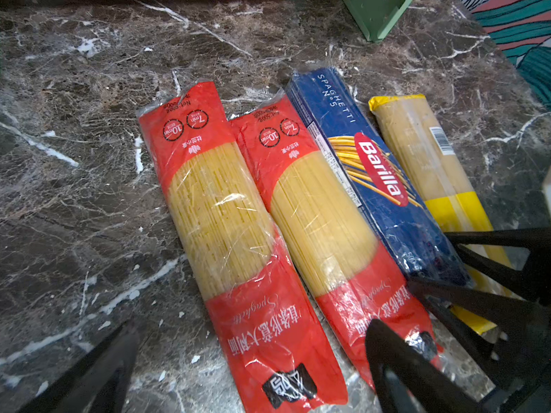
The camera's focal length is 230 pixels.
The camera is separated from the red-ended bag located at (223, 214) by 197 mm.
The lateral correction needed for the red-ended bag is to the left.
